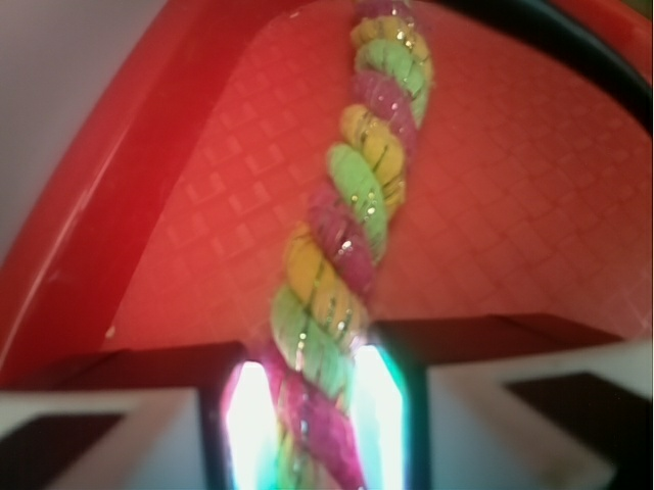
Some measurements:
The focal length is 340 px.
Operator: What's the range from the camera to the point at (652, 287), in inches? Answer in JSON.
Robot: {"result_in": 2.7}
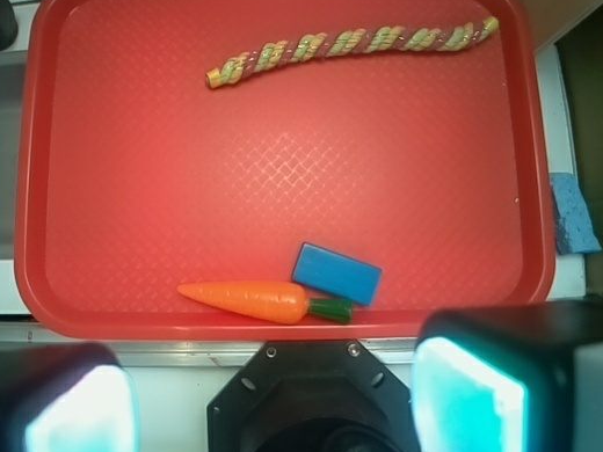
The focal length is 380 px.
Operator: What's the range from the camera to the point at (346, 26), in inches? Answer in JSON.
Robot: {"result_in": 12.6}
